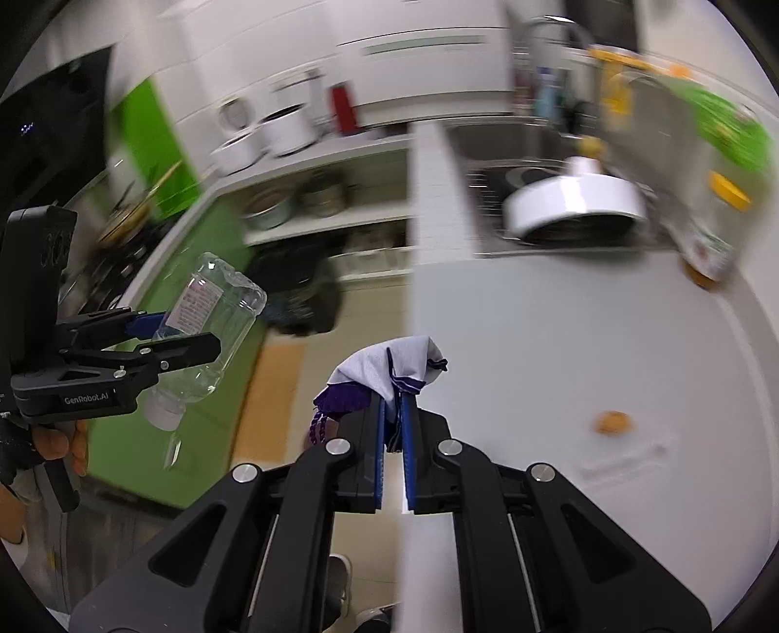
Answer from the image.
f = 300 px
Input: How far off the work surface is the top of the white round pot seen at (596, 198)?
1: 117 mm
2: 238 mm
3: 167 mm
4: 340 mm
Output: 1
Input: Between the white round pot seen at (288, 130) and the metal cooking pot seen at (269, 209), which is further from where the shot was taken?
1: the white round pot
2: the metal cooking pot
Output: 2
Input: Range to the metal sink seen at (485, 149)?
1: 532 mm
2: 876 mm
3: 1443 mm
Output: 2
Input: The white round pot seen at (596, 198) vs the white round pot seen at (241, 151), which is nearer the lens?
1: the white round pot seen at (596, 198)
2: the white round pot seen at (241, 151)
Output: 1
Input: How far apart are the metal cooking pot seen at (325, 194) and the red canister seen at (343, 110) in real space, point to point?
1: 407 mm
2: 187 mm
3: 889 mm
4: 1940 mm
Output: 1
